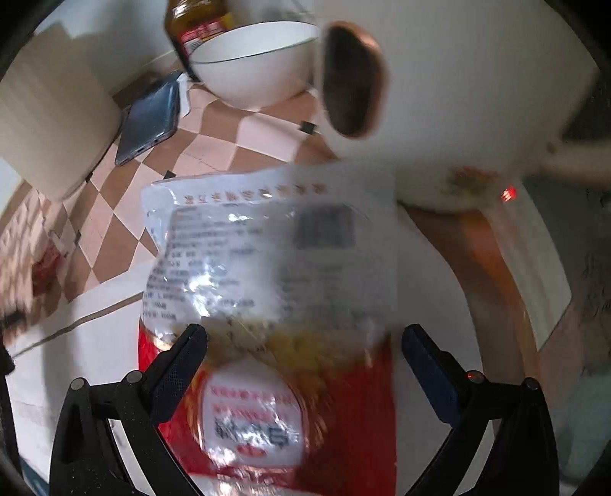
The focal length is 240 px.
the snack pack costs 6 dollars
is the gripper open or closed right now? the gripper is open, with its two fingers spread wide apart.
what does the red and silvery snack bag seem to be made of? it seems to be made of shiny, thin plastic packaging.
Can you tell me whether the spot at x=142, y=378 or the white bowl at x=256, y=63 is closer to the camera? the spot at x=142, y=378
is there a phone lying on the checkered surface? yes, there is
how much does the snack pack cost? 6 dollars
